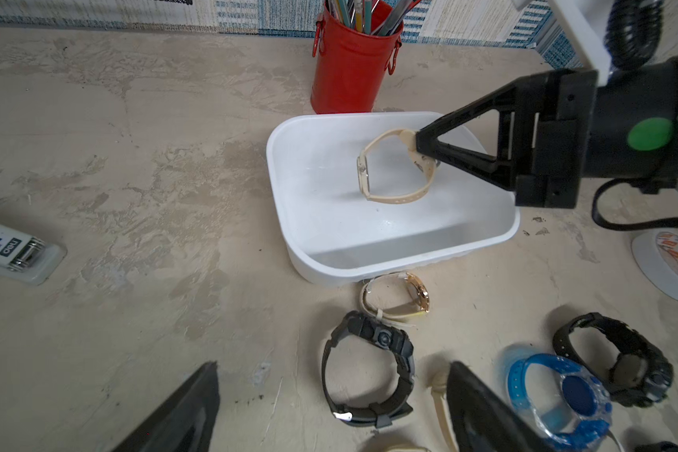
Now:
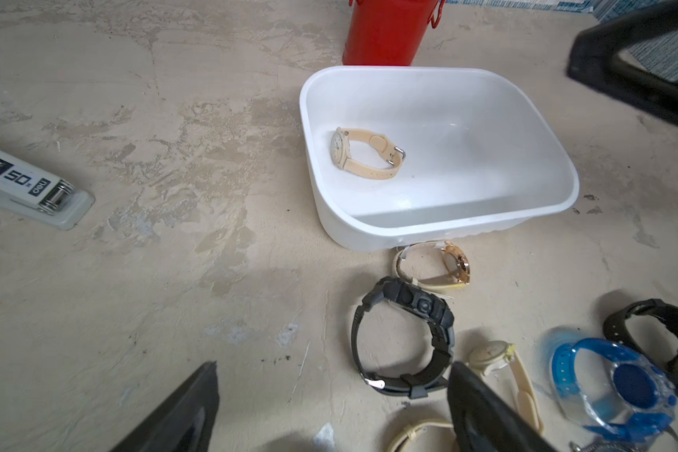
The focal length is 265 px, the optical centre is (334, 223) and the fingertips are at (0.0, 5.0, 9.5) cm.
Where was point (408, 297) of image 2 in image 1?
[369, 332]
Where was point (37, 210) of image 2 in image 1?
[7, 268]
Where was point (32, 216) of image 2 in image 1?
[2, 273]
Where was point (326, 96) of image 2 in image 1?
[291, 143]
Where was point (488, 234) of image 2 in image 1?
[448, 261]
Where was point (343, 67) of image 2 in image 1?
[307, 116]
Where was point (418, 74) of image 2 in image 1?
[377, 119]
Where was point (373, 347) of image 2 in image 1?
[343, 378]
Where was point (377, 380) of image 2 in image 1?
[345, 413]
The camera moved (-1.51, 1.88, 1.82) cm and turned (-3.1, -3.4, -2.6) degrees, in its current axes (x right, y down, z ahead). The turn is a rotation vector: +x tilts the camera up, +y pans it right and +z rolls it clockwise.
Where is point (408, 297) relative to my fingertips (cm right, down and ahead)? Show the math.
Match in image 1: (369, 332)
Lens distortion: small
With the camera's turn undone = (369, 332) rotated by (3.1, 3.4, 2.6) degrees = (380, 318)
Parallax in x = 380 - 408 = -28 px
Pixels from centre = 380 - 334 = 46 px
Depth = (focal length * move right - pixels from centre * move ahead) / parallax = (265 * (-1.51) - 46 * 1.82) / (-28) = (-400.15 - 83.72) / (-28) = -483.87 / (-28) = 17.3 cm
Right of the camera ~ 4.8 cm
Down from the camera ~ 4.6 cm
Offset = (right, down, depth) - fingertips = (4.8, 4.6, 17.3) - (0.0, 5.0, 9.5) = (4.8, -0.4, 7.8) cm
Between the fingers? no
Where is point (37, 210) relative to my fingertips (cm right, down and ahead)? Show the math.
Match in image 1: (7, 268)
Lens distortion: small, but non-square pixels can throw off triangulation
Depth ~ 19.2 cm
Right of the camera ~ -21.7 cm
Down from the camera ~ -0.9 cm
Offset = (right, down, depth) - fingertips = (-21.7, -0.9, 19.2) - (0.0, 5.0, 9.5) = (-21.7, -5.9, 9.7) cm
Between the fingers? no
